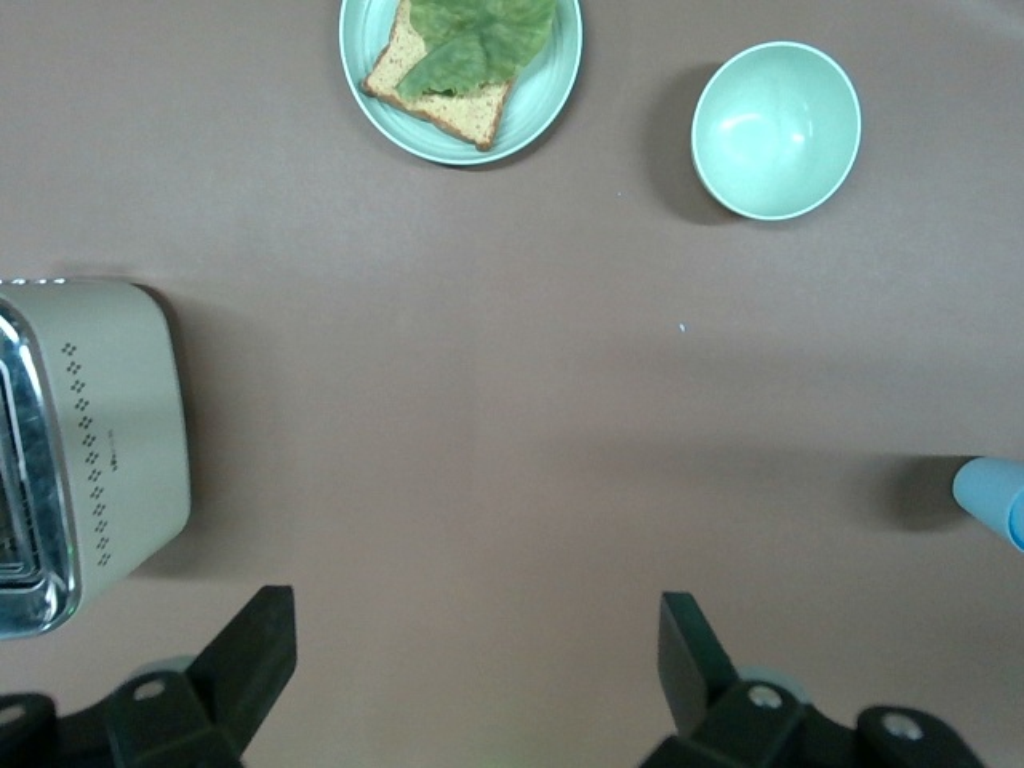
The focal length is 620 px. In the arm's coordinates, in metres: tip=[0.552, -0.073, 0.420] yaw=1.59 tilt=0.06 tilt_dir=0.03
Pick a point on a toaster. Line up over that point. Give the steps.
Toaster: at (93, 452)
Where the gripper would land: (505, 389)
Offset right in the picture ≈ -0.299 m
Offset up in the picture ≈ -0.020 m
Picture right, in the arm's axes = (cos(yaw), sin(yaw)) = (cos(1.59), sin(1.59)) = (-0.019, 1.000)
Picture up, in the arm's axes = (-sin(yaw), cos(yaw)) = (-1.000, -0.019)
Move = offset right · picture right + offset up · picture up = -0.299 · (-0.019, 1.000) + (-0.020) · (-1.000, -0.019) = (0.026, -0.299) m
Goal = tip + move = (0.552, -0.073) + (0.026, -0.299) = (0.578, -0.372) m
Distance to move = √(0.026² + (-0.299)²) = 0.300 m
Lined up before the move (within 0.02 m)? 0.300 ≥ 0.02, so no
